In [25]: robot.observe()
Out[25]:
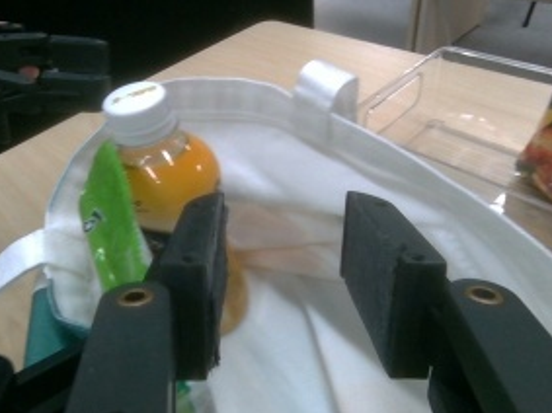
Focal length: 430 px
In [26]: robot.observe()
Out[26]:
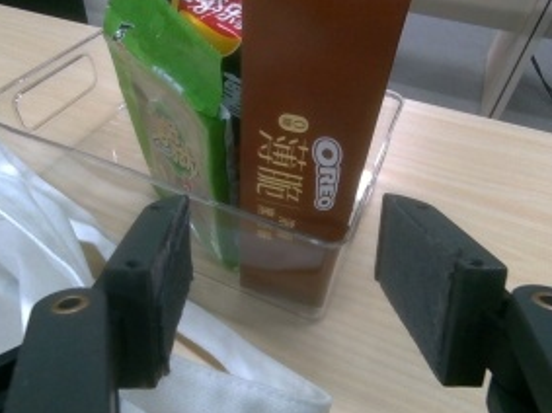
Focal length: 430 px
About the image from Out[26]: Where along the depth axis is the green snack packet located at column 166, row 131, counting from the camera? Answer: about 24.1 centimetres
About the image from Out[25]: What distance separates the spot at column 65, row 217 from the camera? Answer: about 22.9 centimetres
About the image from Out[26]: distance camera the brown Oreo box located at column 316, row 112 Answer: about 16.0 centimetres
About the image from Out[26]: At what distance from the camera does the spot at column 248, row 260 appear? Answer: about 24.0 centimetres
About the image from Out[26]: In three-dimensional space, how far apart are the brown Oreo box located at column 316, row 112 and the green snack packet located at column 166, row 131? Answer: about 11.3 centimetres
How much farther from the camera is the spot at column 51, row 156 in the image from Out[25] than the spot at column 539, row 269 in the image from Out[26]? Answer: 15.3 centimetres
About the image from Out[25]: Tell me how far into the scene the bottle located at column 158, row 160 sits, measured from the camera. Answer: about 18.9 centimetres
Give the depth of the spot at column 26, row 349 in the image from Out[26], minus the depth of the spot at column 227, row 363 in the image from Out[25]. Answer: -21.1 centimetres
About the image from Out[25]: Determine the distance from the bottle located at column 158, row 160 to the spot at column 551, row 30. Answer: about 220.6 centimetres
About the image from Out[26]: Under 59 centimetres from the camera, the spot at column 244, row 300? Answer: yes
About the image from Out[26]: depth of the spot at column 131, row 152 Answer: about 35.7 centimetres
